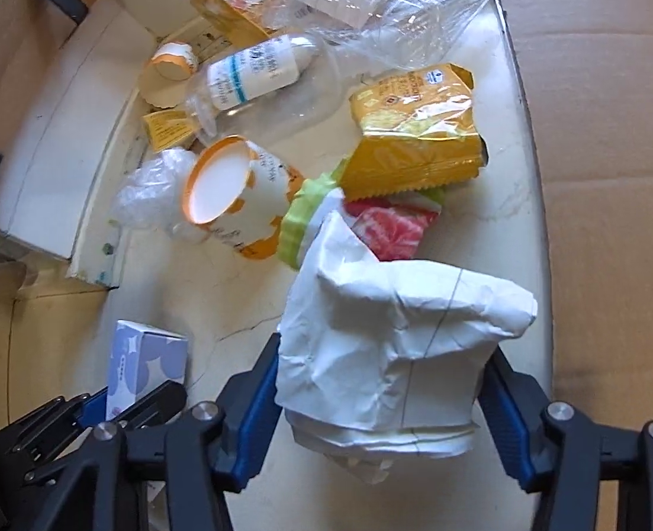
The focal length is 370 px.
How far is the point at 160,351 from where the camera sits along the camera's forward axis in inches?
7.83

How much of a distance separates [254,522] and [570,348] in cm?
17.7

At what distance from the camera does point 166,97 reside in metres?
0.304

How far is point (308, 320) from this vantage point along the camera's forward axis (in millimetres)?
99

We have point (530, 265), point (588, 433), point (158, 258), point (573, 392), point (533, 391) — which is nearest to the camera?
point (588, 433)

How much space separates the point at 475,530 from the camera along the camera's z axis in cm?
11.0

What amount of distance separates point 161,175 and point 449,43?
0.175 m

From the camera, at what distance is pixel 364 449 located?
9.3 cm

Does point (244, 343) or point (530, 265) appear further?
point (244, 343)

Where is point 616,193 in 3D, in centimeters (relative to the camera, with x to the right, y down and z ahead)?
(11.6, -2.8, 11.0)

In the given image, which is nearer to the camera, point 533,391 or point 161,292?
point 533,391

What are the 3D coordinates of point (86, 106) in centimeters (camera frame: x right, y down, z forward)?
(-23.1, -14.0, 26.1)

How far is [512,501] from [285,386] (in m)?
0.101

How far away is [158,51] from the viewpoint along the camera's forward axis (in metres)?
0.279

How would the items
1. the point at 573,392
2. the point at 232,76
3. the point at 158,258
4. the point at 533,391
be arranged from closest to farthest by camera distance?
the point at 533,391 < the point at 573,392 < the point at 232,76 < the point at 158,258

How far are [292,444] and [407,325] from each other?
10.8 cm

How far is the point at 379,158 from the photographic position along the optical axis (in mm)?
137

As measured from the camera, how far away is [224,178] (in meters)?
0.170

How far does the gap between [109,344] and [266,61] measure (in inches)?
9.83

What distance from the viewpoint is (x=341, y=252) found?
0.100 meters

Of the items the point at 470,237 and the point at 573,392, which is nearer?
the point at 573,392

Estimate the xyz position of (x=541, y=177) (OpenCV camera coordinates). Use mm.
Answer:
(89, -36, 129)

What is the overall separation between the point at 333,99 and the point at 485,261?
132mm
